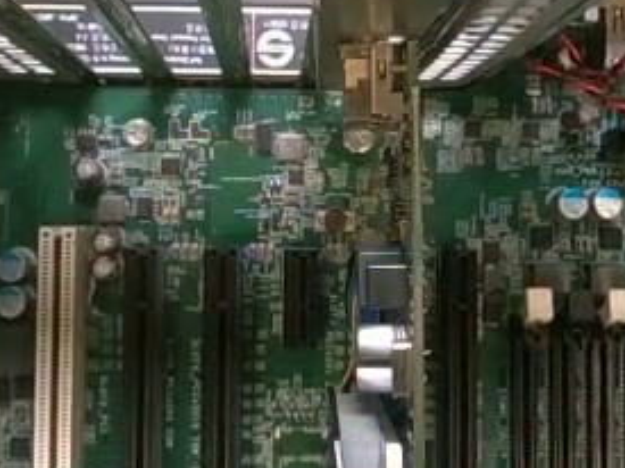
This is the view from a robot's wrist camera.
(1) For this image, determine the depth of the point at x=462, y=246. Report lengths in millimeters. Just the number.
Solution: 240
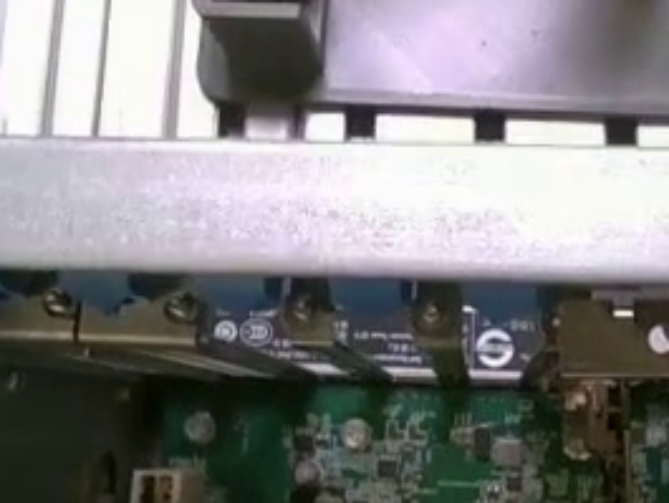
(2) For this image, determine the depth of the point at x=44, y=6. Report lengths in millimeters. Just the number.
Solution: 329
